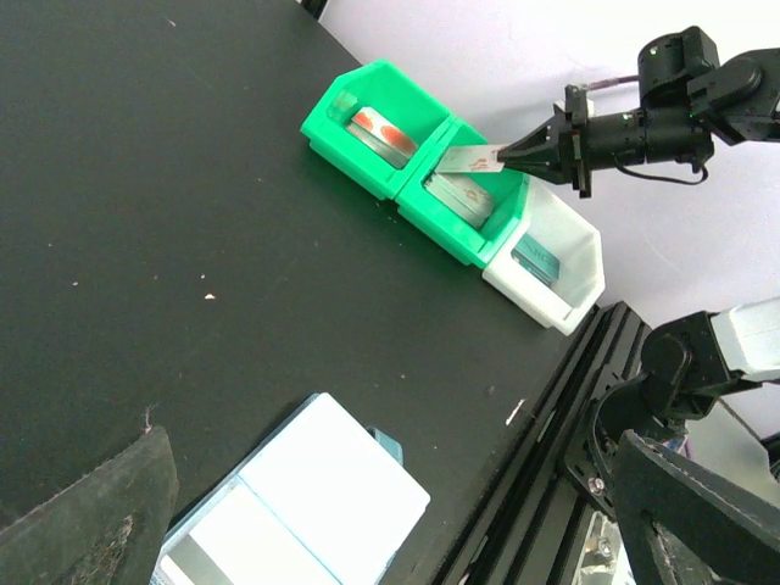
Looking down the gripper's axis, the fingertips are behind the holder at x=294, y=513 by 0.111 m.
The TCP, moving up or down in the tool frame to center on the holder at x=294, y=513, needs to go 0.149 m down.
Compared with the jaws, the holder at x=294, y=513 is off to the left.
